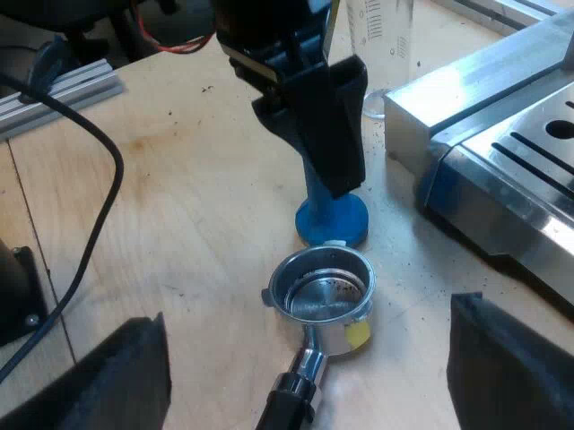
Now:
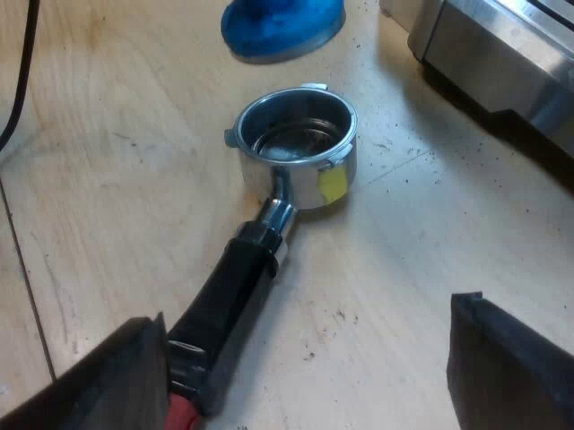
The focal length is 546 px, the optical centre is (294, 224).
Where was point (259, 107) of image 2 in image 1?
[289, 266]
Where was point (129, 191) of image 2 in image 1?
[179, 339]
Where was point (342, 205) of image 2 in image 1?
[366, 345]
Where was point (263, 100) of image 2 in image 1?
[291, 259]
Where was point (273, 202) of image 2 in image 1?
[306, 351]
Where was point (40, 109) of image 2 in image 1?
[99, 264]
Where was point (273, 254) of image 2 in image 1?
[309, 403]
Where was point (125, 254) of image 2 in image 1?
[179, 402]
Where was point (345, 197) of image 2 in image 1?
[369, 339]
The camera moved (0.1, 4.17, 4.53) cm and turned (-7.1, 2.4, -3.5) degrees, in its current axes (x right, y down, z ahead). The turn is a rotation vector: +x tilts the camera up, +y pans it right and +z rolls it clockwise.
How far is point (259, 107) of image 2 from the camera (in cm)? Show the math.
In image 1: (289, 266)
Lens distortion: small
With the camera's turn undone = (289, 266) rotated by (7.1, -2.4, 3.5) degrees = (266, 197)
Disparity in y = 197 - 107 = 90 px
Pixels from centre = 197 - 224 = -27 px
Depth = (focal length * move down - pixels from centre * move ahead) / disparity = (546 * 4.17 - (-27) * 4.53) / 90 = (2276.82 - (-122.31)) / 90 = 2399.13 / 90 = 26.7 cm
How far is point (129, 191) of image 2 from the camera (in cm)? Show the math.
In image 1: (179, 339)
Lens distortion: small
With the camera's turn undone = (179, 339) rotated by (7.1, -2.4, 3.5) degrees = (152, 263)
Disparity in y = 263 - 191 = 72 px
Pixels from centre = 263 - 224 = 39 px
Depth = (focal length * move down - pixels from centre * move ahead) / disparity = (546 * 4.17 - 39 * 4.53) / 72 = (2276.82 - 176.67) / 72 = 2100.15 / 72 = 29.2 cm
